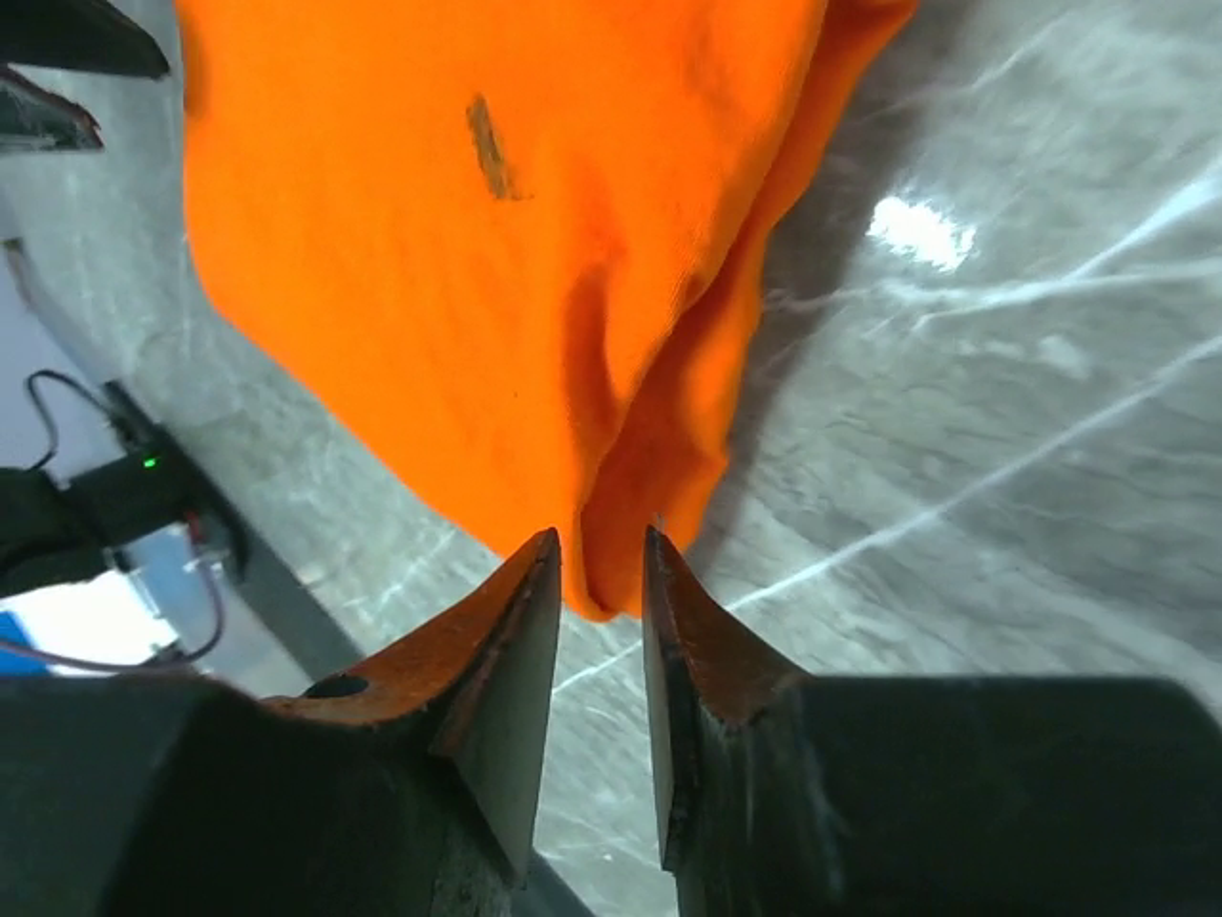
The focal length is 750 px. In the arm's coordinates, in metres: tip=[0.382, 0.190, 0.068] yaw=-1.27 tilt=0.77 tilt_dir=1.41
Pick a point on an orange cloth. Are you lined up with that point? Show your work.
Orange cloth: pixel (485, 218)
Going straight down, the gripper lands at: (718, 463)
Gap right in the image ≈ -0.051 m
Gap up in the image ≈ 0.051 m
Image right, in the arm's axes = (cos(yaw), sin(yaw)) = (cos(-1.27), sin(-1.27)) = (0.296, -0.955)
Image up, in the arm's axes = (-sin(yaw), cos(yaw)) = (0.955, 0.296)
Move = gap right * image right + gap up * image up = -0.051 * (0.296, -0.955) + 0.051 * (0.955, 0.296) = (0.034, 0.064) m
New position = tip + move = (0.382, 0.190) + (0.034, 0.064) = (0.416, 0.254) m
Length of the move = sqrt(0.034^2 + 0.064^2) = 0.072 m
Lined up (within 0.02 m)? 0.072 >= 0.02, so no
